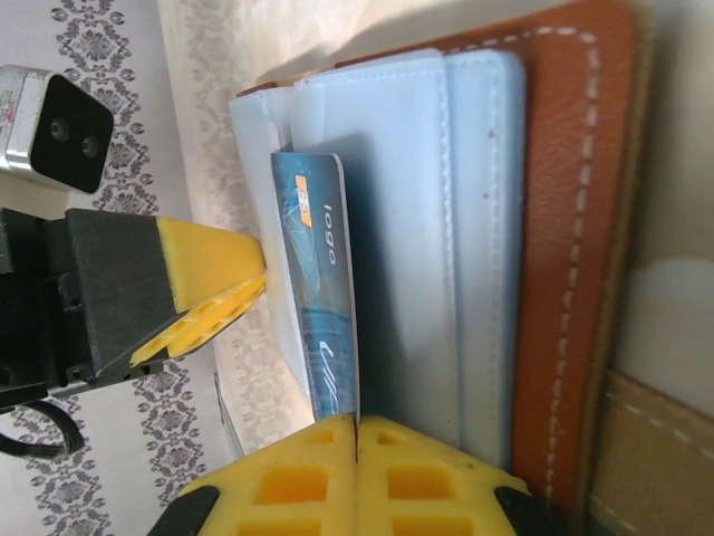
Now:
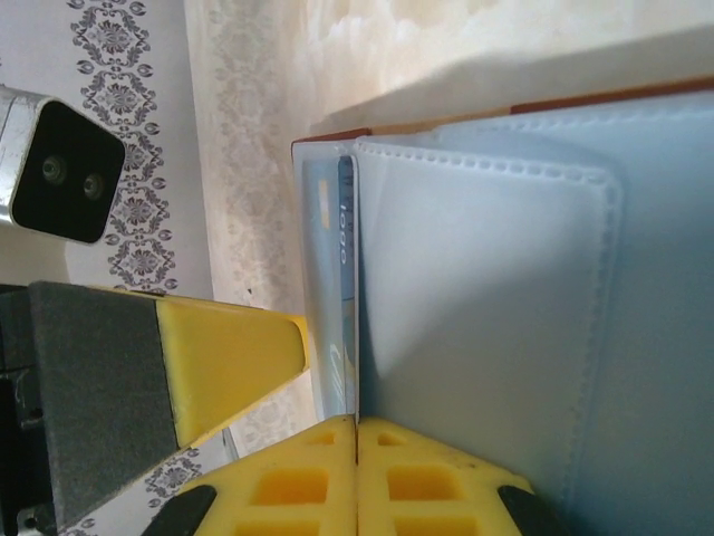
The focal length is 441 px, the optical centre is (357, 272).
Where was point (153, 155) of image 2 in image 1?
[139, 153]
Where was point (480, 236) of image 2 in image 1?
[304, 115]
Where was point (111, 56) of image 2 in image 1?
[95, 63]
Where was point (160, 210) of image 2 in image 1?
[149, 204]
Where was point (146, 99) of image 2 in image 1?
[130, 101]
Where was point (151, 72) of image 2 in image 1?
[133, 76]
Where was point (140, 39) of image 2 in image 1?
[121, 46]
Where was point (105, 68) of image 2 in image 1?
[90, 74]
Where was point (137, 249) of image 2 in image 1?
hidden
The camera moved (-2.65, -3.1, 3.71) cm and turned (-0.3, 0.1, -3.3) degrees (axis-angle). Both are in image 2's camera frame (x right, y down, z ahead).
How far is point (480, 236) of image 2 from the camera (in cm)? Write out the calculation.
In image 1: (304, 115)
Lens distortion: small
Corrected for the turn = (304, 115) rotated by (0.3, -0.1, 3.3) degrees = (312, 110)
Disparity in x = 312 - 480 = -168 px
Pixels from centre = 312 - 357 = -45 px
Depth = (focal length * move right - pixels from centre * move ahead) / disparity = (441 * (-2.65) - (-45) * 3.71) / (-168) = (-1168.65 - (-166.95)) / (-168) = -1001.7 / (-168) = 6.0 cm
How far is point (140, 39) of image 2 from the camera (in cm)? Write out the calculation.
In image 1: (121, 46)
Lens distortion: small
Corrected for the turn = (121, 46) rotated by (0.3, -0.1, 3.3) degrees = (133, 30)
Disparity in y = 30 - 39 = -9 px, too small to triangulate
Depth: about 45.5 cm
